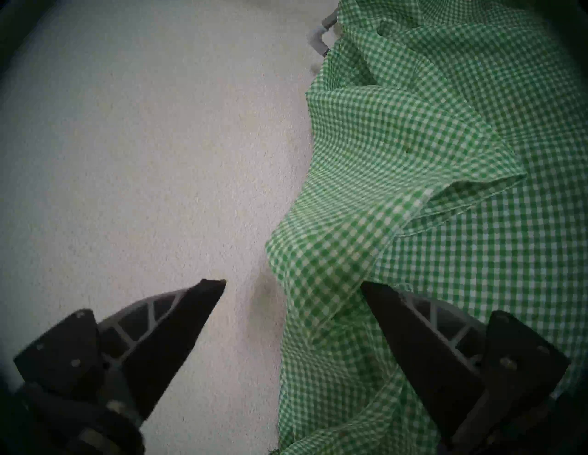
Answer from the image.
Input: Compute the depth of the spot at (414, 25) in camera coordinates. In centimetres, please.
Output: 18.1 cm
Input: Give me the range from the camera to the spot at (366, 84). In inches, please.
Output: 8.6 in
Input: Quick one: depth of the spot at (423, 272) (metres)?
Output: 0.139 m
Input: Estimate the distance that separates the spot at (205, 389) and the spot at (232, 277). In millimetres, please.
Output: 111 mm
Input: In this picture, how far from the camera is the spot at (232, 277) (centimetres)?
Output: 21.9 cm
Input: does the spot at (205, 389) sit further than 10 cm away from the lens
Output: yes
